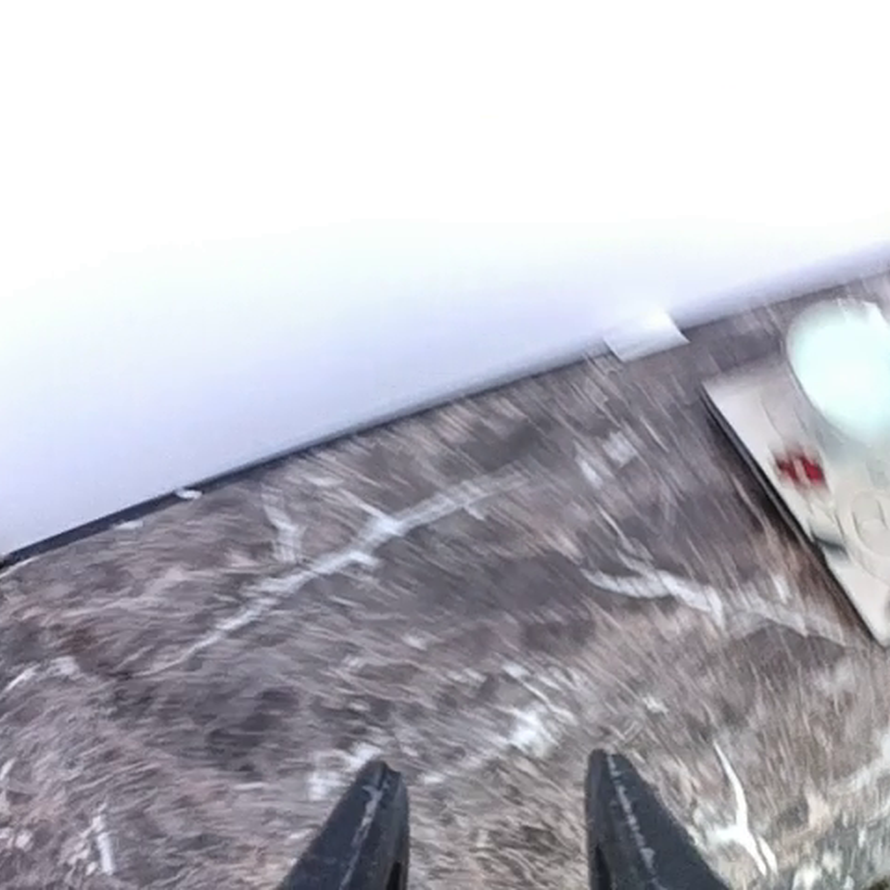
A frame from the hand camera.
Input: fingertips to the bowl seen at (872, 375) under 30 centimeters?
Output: no
